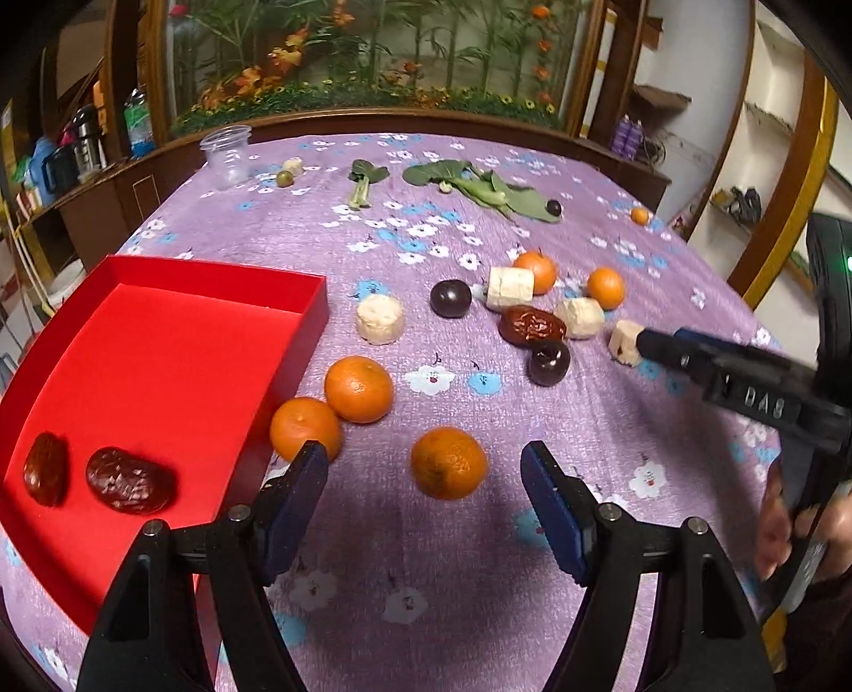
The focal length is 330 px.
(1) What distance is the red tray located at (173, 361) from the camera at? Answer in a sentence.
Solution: Seen from the camera, the red tray located at (173, 361) lies at a depth of 0.167 m.
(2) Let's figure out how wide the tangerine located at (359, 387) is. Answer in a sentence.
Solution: A grasp on the tangerine located at (359, 387) requires a jaw opening of about 0.033 m.
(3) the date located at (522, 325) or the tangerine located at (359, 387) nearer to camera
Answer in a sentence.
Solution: Between the tangerine located at (359, 387) and the date located at (522, 325), the nearer to the camera turns out to be the tangerine.
